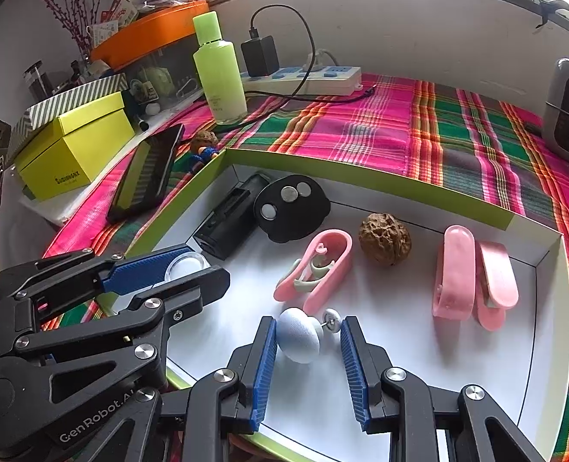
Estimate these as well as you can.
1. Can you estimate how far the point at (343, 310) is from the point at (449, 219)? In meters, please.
approx 0.082 meters
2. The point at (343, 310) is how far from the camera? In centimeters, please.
Depth: 13.0 centimeters.
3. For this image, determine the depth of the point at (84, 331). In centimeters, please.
About 7.1 centimeters.
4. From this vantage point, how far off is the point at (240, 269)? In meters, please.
Maybe 0.161 meters.
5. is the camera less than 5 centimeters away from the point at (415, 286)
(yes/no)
No.
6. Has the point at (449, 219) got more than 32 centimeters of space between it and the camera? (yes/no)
No.
